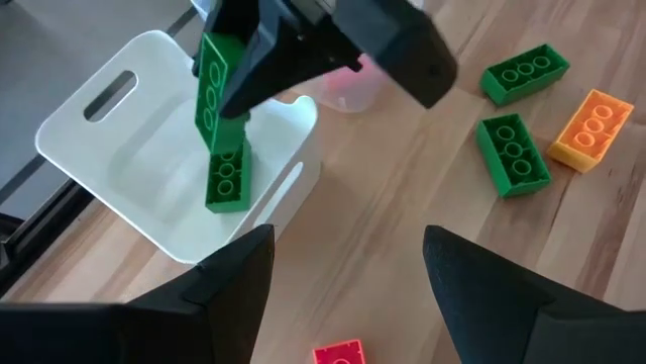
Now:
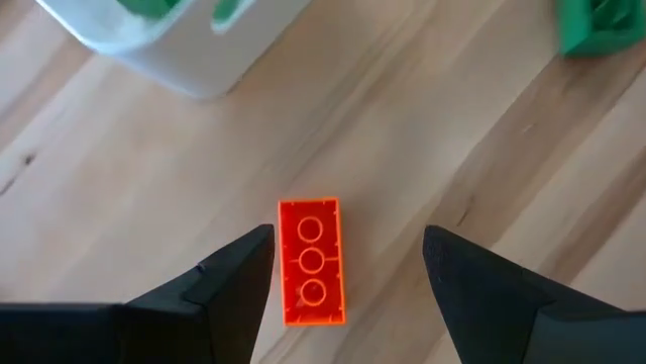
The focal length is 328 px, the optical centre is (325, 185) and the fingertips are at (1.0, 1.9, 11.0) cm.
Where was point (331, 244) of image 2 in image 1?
out of view
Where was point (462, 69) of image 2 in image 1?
[433, 217]
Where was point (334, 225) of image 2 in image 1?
[360, 363]
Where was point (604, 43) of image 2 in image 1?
[527, 187]
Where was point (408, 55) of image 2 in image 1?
[391, 212]
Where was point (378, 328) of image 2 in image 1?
out of view
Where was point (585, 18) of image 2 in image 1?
[506, 175]
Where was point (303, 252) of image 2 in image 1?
out of view
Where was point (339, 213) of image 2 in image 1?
[363, 352]
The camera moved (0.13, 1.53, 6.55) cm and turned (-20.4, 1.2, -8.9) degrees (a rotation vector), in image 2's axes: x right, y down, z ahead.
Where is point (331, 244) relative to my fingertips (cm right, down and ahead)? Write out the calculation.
In image 1: out of view, so can't triangulate
Depth by eye ≈ 17.1 cm
Right of the camera = (x − centre x) × depth / focal length = (331 − 325) × 17.1 / 328 = 0.3 cm
Down from the camera = (y − centre y) × depth / focal length = (244 − 185) × 17.1 / 328 = 3.1 cm
Offset = (right, down, depth) − fingertips = (0.3, 3.1, 17.1) − (1.0, 1.9, 11.0) = (-0.7, 1.2, 6.1) cm
Would closing now pinch that exact spot? no
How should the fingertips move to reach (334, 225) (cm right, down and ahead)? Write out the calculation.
In image 1: (360, 363)
Lens distortion: small
Without the rotation = (360, 363) rotated by (20.4, -1.2, 8.9) degrees = (333, 234)
Parallax in y = 234 − 225 = 9 px, too small to triangulate
Depth by eye ≈ 17.1 cm
Right of the camera = (x − centre x) × depth / focal length = (334 − 325) × 17.1 / 328 = 0.5 cm
Down from the camera = (y − centre y) × depth / focal length = (225 − 185) × 17.1 / 328 = 2.1 cm
Offset = (right, down, depth) − fingertips = (0.5, 2.1, 17.1) − (1.0, 1.9, 11.0) = (-0.5, 0.2, 6.1) cm
Would closing now pinch that exact spot? no
